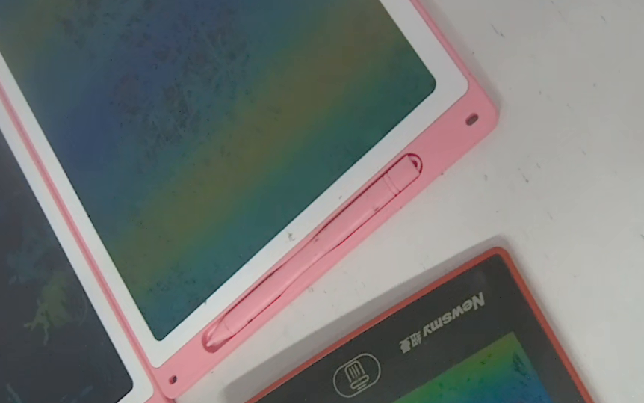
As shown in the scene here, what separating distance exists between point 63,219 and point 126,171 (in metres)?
0.043

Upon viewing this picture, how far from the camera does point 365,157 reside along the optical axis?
7.66 inches

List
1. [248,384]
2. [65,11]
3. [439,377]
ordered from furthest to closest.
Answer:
[65,11], [248,384], [439,377]

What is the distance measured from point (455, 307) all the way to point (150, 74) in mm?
160

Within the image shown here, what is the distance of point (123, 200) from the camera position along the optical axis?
9.16 inches

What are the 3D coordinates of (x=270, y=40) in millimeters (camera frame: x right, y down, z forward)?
(-20, -59, 210)

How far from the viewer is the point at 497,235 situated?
0.590 feet

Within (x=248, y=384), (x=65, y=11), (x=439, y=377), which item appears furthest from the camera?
(x=65, y=11)

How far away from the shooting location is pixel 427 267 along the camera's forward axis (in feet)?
0.616

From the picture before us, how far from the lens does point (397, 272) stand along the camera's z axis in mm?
191

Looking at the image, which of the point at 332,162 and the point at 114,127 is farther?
the point at 114,127

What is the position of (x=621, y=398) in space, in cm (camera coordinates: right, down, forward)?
(10.3, 6.4, 16.4)

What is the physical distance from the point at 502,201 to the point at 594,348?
0.057m

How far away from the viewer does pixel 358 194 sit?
19.6 centimetres

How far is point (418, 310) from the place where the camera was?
183mm

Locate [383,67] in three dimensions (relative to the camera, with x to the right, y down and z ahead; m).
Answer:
(0.024, -0.046, 0.193)

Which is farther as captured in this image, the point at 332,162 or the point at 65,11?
the point at 65,11

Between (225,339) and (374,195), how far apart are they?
87 mm

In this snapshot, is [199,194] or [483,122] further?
[199,194]

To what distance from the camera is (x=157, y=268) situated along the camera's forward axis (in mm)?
226

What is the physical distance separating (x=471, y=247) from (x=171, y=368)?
14.0 cm

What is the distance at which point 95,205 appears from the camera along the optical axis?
0.783ft

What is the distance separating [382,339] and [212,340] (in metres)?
0.077
